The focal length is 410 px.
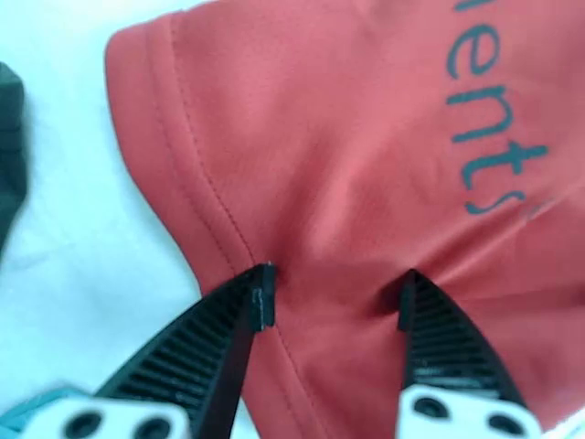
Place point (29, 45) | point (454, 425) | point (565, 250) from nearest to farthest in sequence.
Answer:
point (454, 425), point (29, 45), point (565, 250)

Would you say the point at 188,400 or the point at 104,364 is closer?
the point at 188,400

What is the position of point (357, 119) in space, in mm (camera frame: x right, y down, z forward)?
(18, -28, 113)

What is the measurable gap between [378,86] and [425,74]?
0.013 meters

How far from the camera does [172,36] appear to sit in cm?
10.6

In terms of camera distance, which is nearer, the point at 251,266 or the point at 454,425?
the point at 454,425

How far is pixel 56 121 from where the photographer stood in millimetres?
110

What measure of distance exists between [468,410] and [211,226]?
0.078m

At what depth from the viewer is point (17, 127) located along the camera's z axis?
0.110 m

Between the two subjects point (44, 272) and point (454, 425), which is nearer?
point (454, 425)

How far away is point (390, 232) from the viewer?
12.2 cm

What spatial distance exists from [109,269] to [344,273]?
69 millimetres

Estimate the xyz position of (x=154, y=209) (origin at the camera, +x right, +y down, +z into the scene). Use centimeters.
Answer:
(-4.0, -0.3, 11.8)

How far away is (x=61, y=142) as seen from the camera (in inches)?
4.40

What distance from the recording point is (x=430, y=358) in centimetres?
8.9

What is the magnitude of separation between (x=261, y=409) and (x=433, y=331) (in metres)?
0.073

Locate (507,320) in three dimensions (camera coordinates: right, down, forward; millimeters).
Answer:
(70, 33, 135)

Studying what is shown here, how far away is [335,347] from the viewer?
0.137 meters

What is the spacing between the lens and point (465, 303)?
0.137 meters

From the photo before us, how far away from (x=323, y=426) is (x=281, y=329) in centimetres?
3.8

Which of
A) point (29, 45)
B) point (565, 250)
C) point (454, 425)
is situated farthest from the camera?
point (565, 250)

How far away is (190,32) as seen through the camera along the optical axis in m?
0.105

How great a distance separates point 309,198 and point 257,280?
0.028 metres
